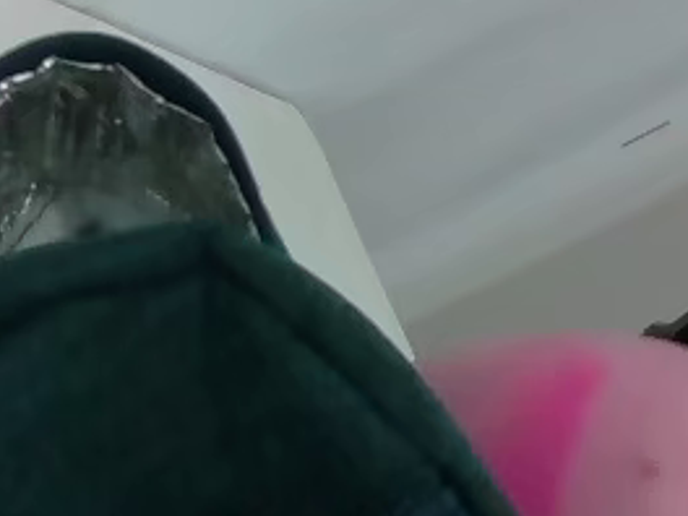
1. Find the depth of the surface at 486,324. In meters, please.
1.742 meters
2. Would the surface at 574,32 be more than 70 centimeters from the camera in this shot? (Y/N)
Y
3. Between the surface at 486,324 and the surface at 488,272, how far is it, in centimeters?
10.7 centimeters
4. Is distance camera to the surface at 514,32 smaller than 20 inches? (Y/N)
N
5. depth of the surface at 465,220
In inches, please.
54.5 inches
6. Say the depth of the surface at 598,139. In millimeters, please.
1310 millimeters
